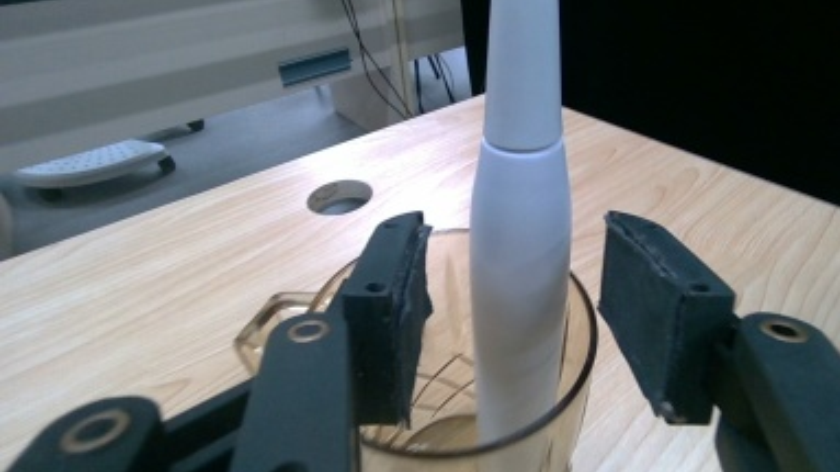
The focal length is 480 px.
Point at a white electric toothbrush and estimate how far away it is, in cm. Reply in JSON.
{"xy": [520, 196], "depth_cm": 8.8}
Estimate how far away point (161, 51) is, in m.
1.13
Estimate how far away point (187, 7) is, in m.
1.12
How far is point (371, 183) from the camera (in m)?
0.38
